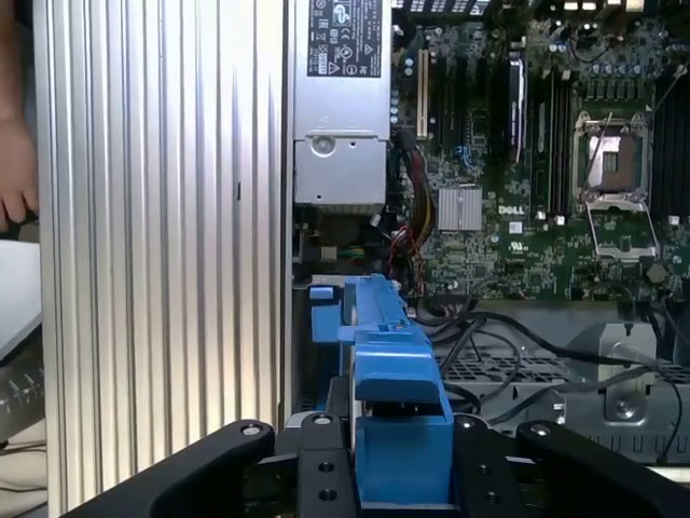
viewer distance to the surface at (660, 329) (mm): 443
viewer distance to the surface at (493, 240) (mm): 432
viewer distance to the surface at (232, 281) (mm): 464
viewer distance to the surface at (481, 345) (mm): 455
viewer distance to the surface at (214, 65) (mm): 453
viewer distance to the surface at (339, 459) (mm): 99
